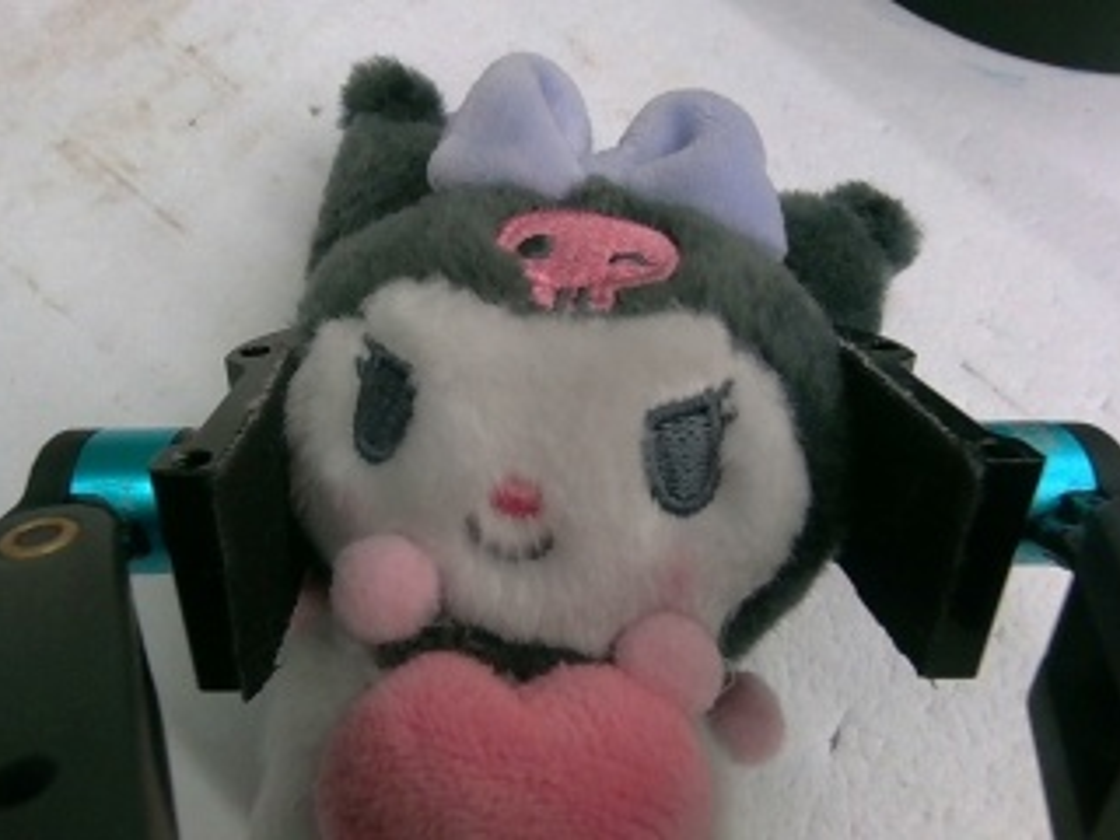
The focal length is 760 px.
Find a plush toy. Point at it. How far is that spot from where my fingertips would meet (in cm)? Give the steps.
Where the fingertips would meet: pixel (559, 463), depth ≈ 11.2 cm
Plush toy: pixel (565, 411), depth ≈ 7.7 cm
Forward = object depth − fingertip depth = 7.7 − 11.2 = -3.5 cm
Right of the fingertips ≈ -0.2 cm
Down from the fingertips ≈ -0.7 cm
Distance = √(forward² + right² + down²) = √((-3.5)² + (-0.2)² + (-0.7)²) = 3.6 cm
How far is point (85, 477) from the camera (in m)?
0.078
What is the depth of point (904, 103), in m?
0.154
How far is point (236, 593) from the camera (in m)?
0.072
